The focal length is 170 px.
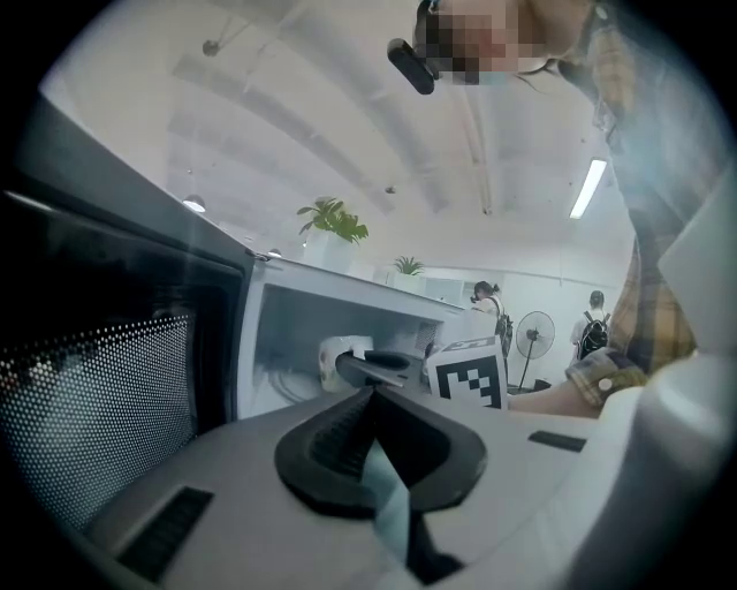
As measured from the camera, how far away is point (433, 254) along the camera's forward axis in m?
3.69

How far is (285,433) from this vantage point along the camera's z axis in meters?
0.05

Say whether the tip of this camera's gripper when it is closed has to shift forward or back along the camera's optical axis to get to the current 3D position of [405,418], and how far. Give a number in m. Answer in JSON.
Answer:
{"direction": "back", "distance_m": 0.037}

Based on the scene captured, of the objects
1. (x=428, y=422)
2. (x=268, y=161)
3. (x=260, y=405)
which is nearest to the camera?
(x=428, y=422)

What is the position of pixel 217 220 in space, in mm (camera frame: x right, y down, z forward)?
(-4316, -2136, 3722)

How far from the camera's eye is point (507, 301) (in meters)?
2.75

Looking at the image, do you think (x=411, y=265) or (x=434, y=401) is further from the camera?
(x=411, y=265)

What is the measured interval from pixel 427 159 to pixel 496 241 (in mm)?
2014

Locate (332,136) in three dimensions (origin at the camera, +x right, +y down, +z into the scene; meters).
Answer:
(-0.630, -2.667, 2.251)

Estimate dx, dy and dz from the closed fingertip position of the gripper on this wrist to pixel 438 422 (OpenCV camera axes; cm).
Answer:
(2.0, -0.2, -5.1)

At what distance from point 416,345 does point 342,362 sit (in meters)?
0.19

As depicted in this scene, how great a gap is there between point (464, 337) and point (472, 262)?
3.55 meters

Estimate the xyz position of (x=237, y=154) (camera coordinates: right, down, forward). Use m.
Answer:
(-2.702, -2.892, 2.427)

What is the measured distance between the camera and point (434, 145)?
2.04 metres

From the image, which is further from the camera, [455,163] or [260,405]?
[455,163]

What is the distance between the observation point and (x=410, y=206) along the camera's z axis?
12.200 feet

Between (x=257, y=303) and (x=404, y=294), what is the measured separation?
0.619ft

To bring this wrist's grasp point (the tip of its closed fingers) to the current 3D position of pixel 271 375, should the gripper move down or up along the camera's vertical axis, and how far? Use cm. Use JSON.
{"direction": "down", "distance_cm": 9.8}

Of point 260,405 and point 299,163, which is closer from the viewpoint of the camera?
point 260,405

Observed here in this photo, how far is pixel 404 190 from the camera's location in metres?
3.25

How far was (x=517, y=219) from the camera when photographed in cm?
261.7

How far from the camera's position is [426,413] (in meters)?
0.07

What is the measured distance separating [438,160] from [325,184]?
245.2cm

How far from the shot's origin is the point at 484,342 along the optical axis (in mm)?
139

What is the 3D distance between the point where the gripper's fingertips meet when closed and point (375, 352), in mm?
138

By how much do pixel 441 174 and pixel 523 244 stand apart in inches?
79.39

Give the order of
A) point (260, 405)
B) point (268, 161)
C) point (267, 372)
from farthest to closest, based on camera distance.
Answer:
1. point (268, 161)
2. point (267, 372)
3. point (260, 405)
